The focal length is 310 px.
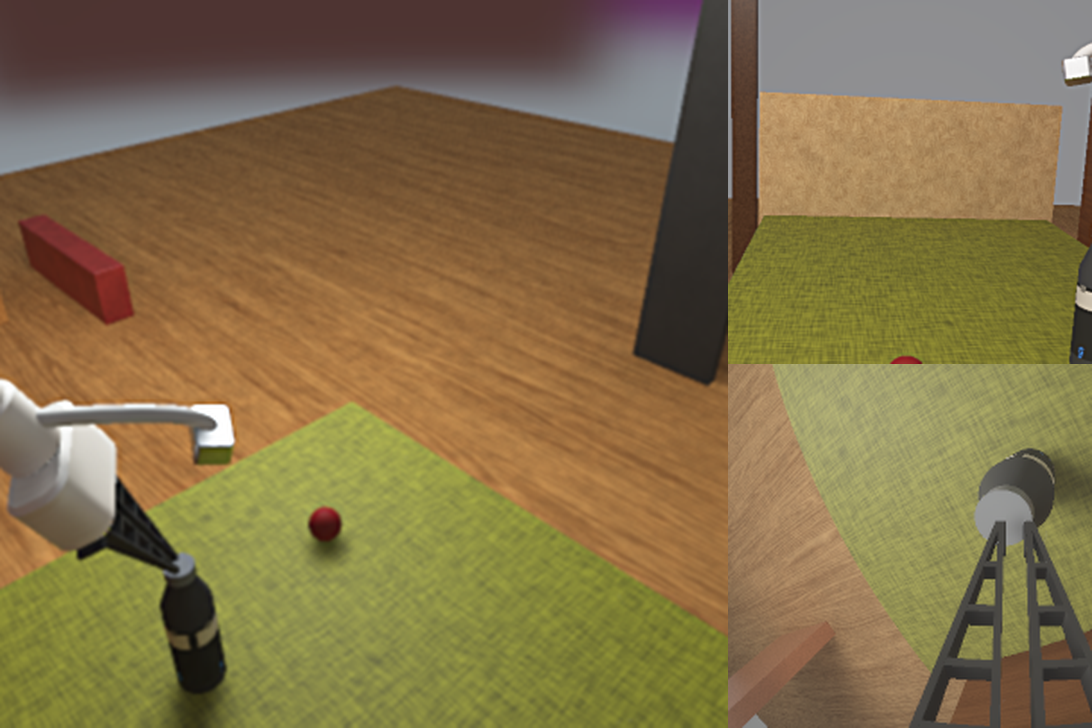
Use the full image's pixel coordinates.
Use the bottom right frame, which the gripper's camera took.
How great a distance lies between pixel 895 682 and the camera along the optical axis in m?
1.74

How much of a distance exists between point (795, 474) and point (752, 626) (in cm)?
155.3

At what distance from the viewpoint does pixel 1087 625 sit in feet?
1.03

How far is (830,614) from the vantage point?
1.74 m

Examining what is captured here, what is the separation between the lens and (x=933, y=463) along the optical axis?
324 mm

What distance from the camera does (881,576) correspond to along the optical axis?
41.6cm

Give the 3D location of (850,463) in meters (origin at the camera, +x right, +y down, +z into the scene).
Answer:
(-0.078, -0.099, 0.375)

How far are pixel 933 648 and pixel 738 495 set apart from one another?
1.87 metres

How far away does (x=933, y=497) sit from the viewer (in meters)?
0.34

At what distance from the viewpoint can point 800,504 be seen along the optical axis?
153.8 cm

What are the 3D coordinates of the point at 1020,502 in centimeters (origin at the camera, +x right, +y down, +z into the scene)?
(5.4, -2.1, 14.2)

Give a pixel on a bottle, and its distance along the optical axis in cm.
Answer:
(1014, 501), 14.4 cm

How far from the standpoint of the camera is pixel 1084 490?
262mm
